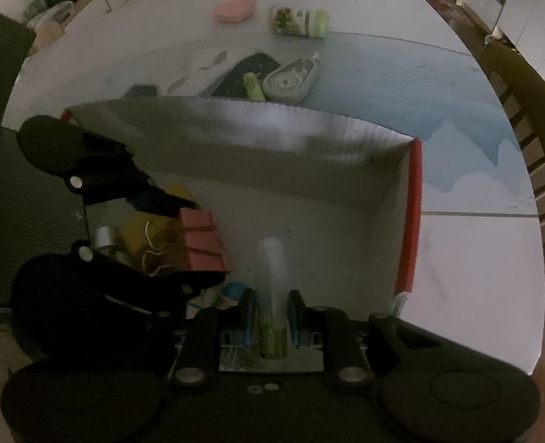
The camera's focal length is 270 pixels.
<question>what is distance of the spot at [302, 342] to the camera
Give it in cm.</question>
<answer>Roughly 9.8 cm from the viewpoint.</answer>
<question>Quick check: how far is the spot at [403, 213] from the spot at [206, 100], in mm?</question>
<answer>That's roughly 130 mm.</answer>
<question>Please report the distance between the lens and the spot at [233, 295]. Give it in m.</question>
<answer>Looks like 0.190 m.</answer>
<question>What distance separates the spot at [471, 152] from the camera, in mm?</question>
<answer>That's 247 mm.</answer>
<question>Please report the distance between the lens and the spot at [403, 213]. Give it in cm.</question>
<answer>12.8 cm or so.</answer>
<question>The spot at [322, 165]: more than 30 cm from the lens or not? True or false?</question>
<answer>false</answer>
